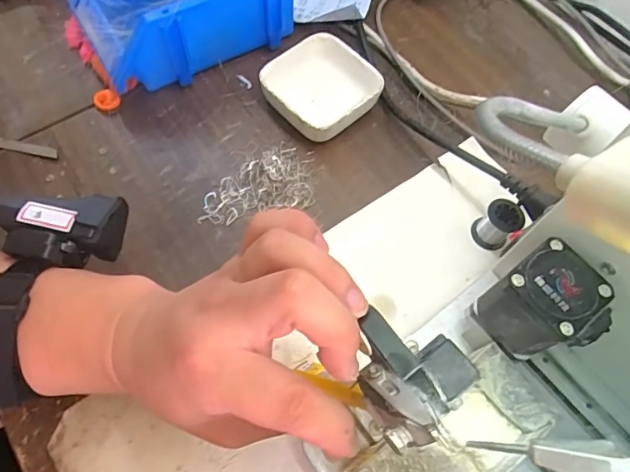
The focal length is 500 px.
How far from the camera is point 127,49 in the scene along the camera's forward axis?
1.261 ft

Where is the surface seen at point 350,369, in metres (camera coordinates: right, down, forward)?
(0.014, 0.053, 0.204)

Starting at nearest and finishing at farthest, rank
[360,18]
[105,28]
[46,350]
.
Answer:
1. [46,350]
2. [105,28]
3. [360,18]

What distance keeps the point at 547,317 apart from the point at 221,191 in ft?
0.82

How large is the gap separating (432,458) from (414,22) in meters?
0.39

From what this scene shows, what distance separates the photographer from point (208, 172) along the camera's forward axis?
40.4cm

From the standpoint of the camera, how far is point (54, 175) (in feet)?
1.30

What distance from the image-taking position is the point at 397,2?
494mm

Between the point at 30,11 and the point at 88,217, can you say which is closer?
the point at 88,217

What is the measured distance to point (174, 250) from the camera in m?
0.37

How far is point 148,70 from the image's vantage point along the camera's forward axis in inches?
15.85

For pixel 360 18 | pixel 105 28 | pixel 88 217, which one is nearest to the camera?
pixel 88 217

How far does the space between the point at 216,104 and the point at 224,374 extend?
287 millimetres

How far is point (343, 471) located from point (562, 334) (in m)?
0.14

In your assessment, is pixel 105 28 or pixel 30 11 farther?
pixel 30 11

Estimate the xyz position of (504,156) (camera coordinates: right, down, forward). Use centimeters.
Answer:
(15.7, -6.6, 41.6)

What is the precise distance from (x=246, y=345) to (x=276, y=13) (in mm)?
319

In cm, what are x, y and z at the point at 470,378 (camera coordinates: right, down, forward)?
(6.7, 6.2, 22.3)

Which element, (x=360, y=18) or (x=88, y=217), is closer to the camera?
(x=88, y=217)

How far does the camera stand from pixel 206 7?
0.38 meters

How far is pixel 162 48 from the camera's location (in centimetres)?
38.5

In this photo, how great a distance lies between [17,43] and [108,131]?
0.474 ft

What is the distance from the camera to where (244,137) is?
42.1cm
